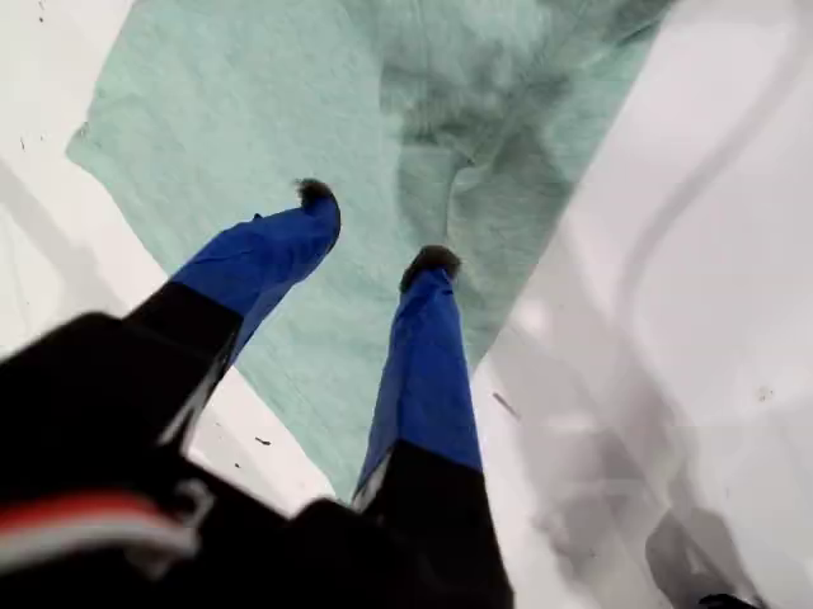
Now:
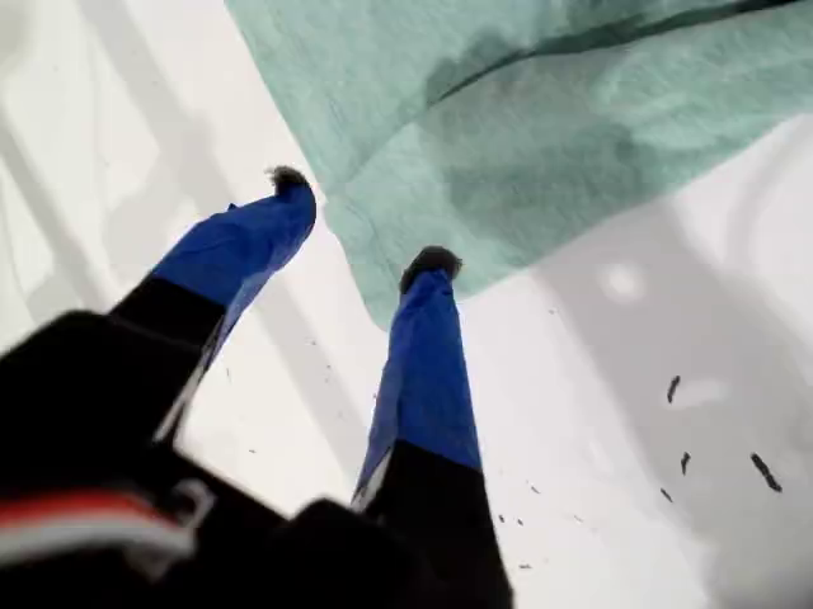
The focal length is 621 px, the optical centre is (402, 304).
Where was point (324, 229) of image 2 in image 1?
hidden
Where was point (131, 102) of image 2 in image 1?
[38, 245]
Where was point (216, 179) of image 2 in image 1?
[105, 288]
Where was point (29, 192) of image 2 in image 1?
out of view
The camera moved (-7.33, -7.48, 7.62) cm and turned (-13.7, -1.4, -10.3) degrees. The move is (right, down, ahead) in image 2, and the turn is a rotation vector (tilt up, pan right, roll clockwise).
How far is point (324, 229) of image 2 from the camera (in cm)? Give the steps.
Same point in image 1: hidden, so can't triangulate
Depth ≈ 28.2 cm
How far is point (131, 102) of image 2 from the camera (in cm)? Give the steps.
Same point in image 1: (38, 245)
Lens distortion: small
Without the rotation = (38, 245) rotated by (13.7, 1.4, 10.3) degrees = (66, 23)
Shift in y = 23 - 102 = -79 px
Pixels from centre = 23 - 304 = -281 px
Depth = (focal length · move down - pixels from centre · move ahead) / shift = (621 · (-7.48) - (-281) · 7.62) / (-79) = (-4645.08 - (-2141.22)) / (-79) = -2503.86 / (-79) = 31.7 cm
